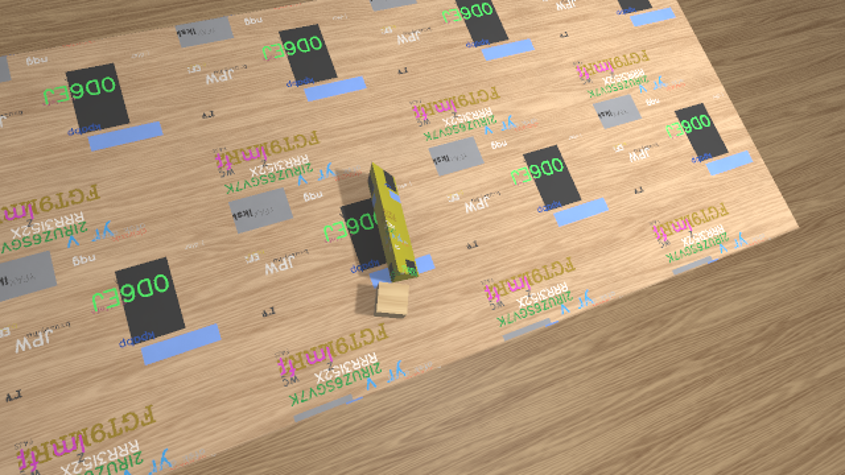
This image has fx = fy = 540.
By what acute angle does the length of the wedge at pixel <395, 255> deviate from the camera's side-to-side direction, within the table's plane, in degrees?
76°.

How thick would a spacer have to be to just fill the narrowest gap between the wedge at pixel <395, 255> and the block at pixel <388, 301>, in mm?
7 millimeters.

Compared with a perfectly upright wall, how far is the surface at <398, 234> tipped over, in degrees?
30°.

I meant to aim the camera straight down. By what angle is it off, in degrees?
19°.

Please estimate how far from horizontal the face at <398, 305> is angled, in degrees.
0°.

